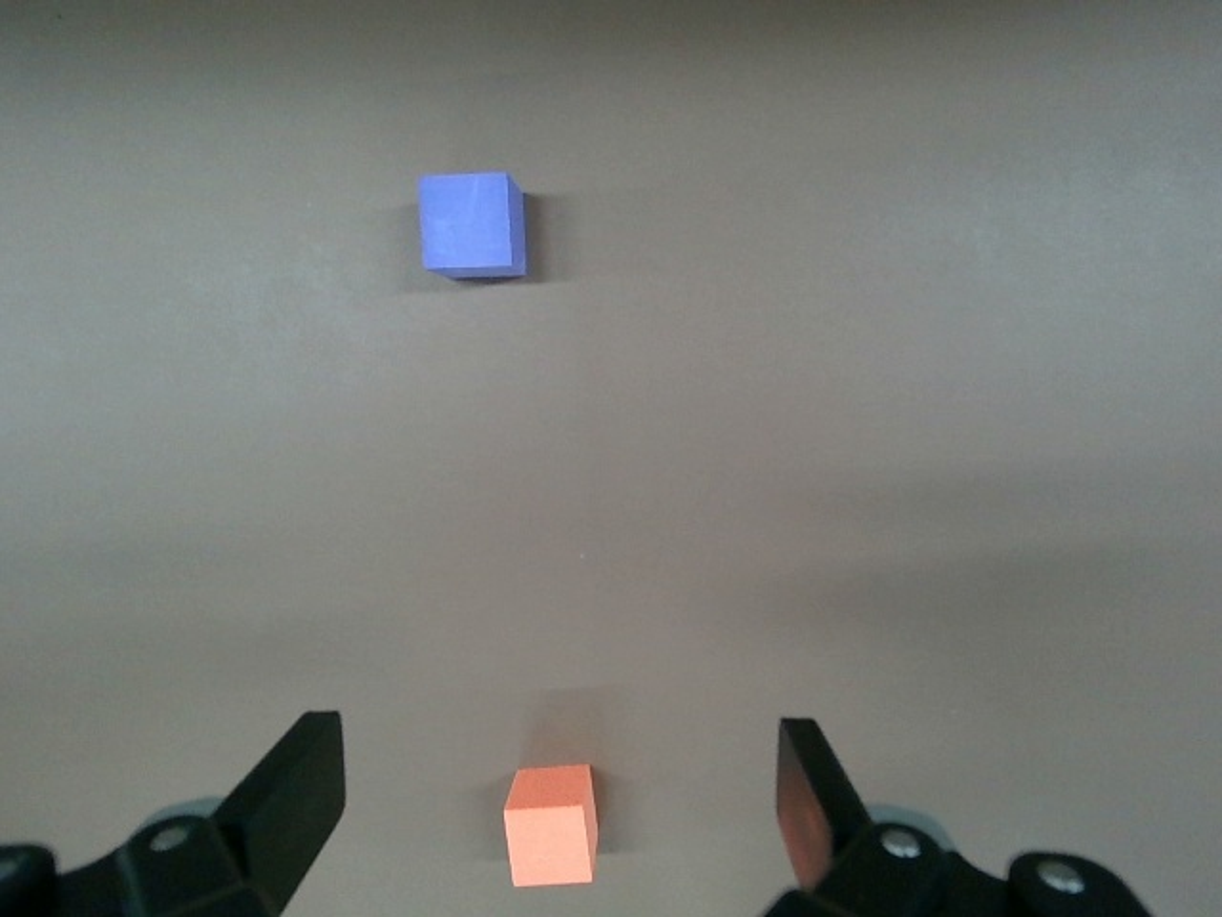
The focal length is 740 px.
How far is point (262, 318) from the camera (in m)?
0.56
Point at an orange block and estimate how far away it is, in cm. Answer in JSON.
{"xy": [550, 824], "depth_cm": 54.4}
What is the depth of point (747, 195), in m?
0.53
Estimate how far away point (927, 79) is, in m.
0.52
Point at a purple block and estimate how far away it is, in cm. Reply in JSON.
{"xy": [470, 222], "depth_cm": 48.2}
